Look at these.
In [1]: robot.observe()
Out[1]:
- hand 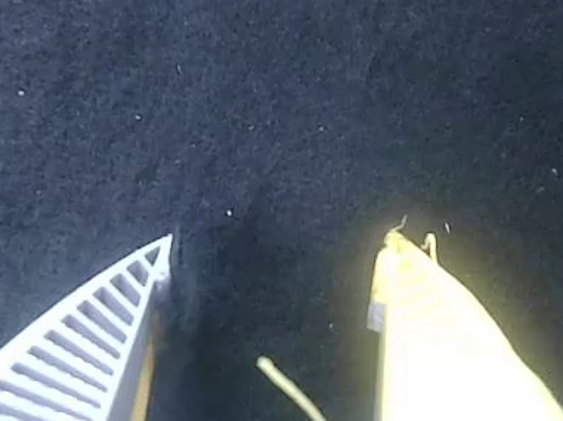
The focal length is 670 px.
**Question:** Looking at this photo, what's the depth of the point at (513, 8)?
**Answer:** 17.3 cm

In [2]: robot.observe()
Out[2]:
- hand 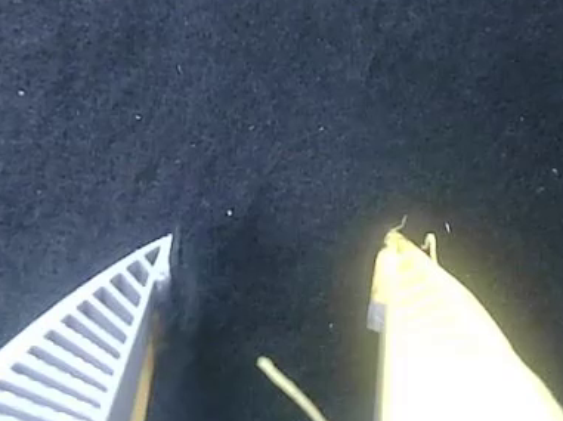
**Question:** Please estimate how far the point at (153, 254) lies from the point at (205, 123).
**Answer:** 4.4 cm

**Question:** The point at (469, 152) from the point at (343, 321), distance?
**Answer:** 5.2 cm

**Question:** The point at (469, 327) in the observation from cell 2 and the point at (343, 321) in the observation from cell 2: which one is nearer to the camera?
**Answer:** the point at (469, 327) in the observation from cell 2

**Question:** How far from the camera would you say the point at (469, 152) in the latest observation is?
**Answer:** 16.8 cm

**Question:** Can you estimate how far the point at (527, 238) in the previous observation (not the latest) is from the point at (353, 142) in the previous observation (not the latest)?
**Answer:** 4.7 cm

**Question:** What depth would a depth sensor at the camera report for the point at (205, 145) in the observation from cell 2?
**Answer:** 16.4 cm

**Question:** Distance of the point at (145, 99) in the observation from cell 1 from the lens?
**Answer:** 16.3 cm

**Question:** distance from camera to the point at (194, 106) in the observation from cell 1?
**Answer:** 16.3 cm

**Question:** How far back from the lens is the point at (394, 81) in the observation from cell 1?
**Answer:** 16.8 cm

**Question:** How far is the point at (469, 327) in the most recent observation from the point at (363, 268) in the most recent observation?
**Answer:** 5.9 cm

